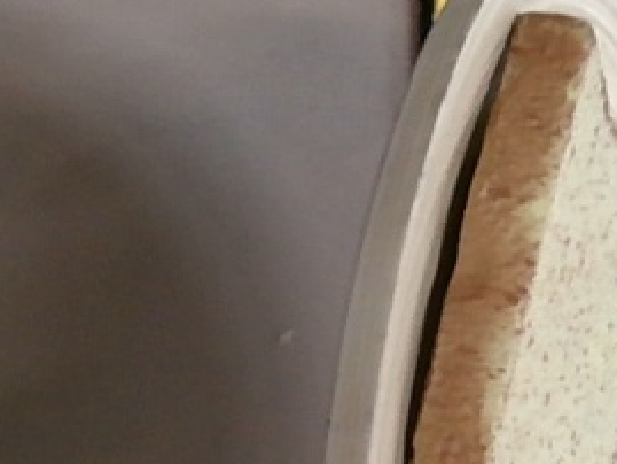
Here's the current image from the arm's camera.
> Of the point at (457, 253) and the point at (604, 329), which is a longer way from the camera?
the point at (604, 329)
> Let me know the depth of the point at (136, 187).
331 mm
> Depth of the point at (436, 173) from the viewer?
160 mm
